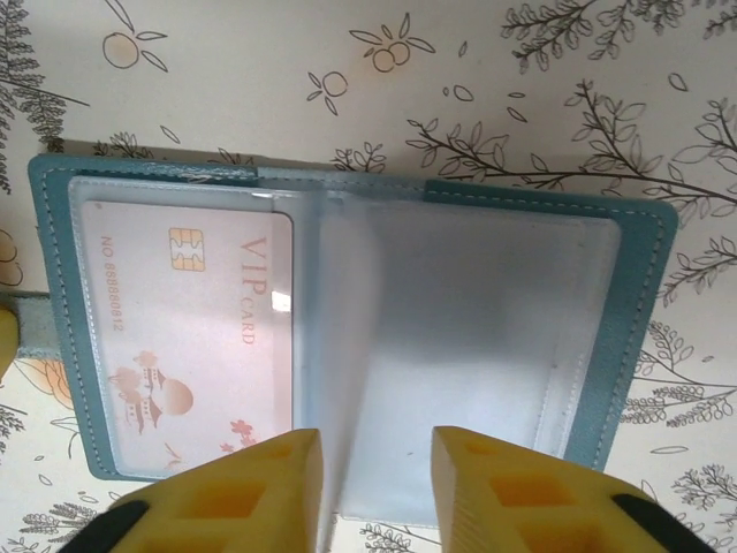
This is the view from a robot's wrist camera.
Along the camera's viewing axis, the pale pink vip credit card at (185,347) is 0.13 meters out.
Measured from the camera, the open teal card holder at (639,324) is 0.12 meters away.
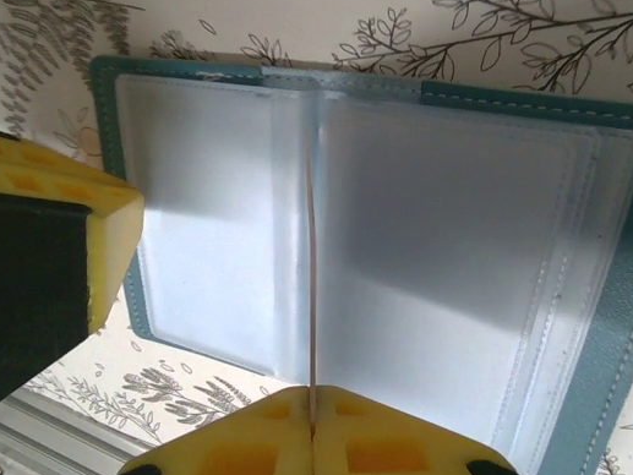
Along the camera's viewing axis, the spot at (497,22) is 0.10 meters out.
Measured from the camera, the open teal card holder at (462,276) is 0.13 meters away.
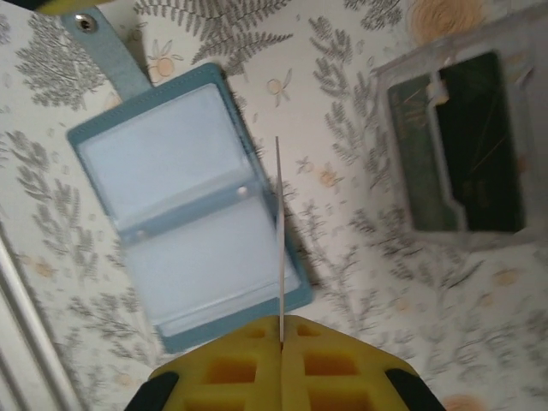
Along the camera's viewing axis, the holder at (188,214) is 0.21 meters out.
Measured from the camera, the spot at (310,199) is 0.21 meters away.
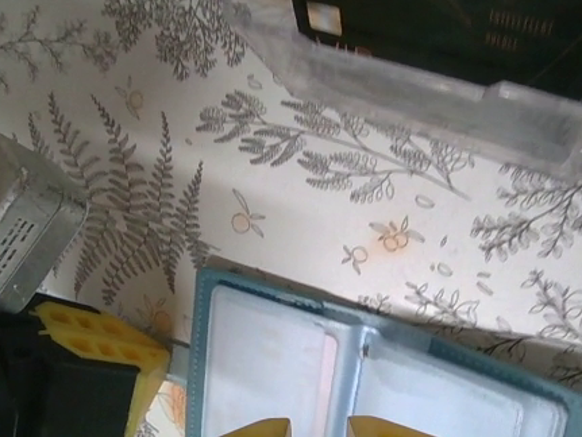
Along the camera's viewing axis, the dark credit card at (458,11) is 0.13 meters out.
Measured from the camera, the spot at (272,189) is 0.20 meters away.
